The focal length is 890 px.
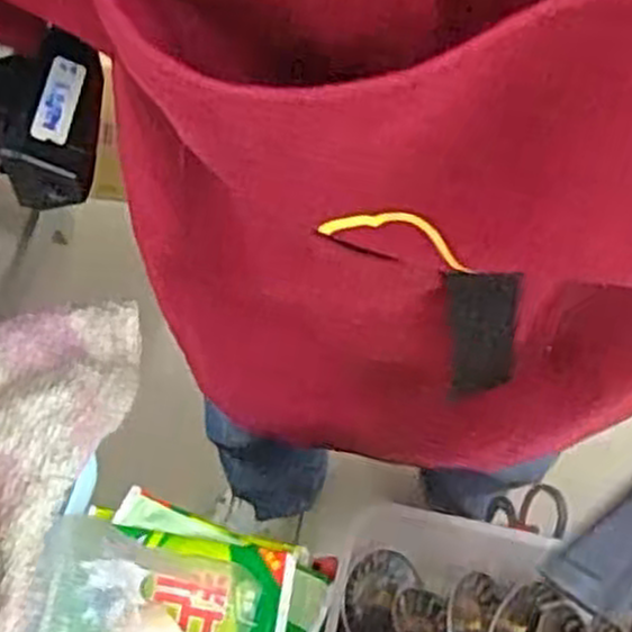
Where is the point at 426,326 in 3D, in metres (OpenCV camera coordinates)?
(0.047, 0.006, 0.404)

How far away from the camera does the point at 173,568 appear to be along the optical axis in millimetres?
521

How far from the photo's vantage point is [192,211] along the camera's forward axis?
1.434 ft

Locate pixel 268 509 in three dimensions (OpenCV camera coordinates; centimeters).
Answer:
(-5.8, 23.5, 105.7)

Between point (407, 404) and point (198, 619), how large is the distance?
7.06 inches

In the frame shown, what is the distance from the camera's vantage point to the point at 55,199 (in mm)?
339

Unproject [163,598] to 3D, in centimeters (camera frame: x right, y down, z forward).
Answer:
(-9.1, 17.1, 51.3)

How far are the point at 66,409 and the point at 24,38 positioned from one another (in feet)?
0.458

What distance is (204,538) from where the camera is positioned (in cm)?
53.7

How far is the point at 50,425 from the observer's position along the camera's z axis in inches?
11.97

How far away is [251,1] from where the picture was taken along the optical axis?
22.7 centimetres

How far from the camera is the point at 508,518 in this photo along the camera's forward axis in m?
0.761

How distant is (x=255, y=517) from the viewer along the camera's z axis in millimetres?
1058

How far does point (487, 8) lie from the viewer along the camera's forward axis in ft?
0.658
